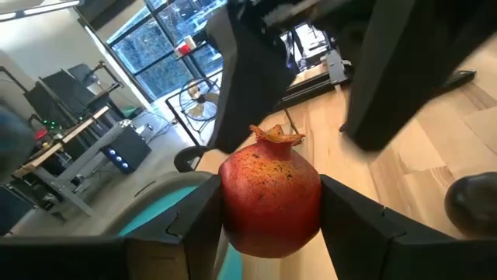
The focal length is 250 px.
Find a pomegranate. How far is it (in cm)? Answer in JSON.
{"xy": [269, 179], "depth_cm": 9.2}
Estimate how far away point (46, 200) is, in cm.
328.5
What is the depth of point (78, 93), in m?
3.477
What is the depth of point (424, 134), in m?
0.335
